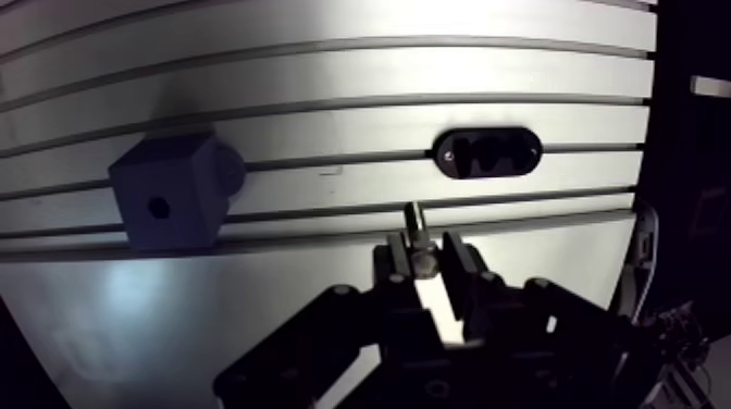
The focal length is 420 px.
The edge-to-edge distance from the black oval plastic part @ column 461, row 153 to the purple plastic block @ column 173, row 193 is 16 centimeters.
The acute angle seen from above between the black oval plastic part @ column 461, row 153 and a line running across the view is 2°.
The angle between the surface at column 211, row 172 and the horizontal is 87°.
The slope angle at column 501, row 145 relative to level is 60°.
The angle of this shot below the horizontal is 65°.
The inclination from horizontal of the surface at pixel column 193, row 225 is 1°.
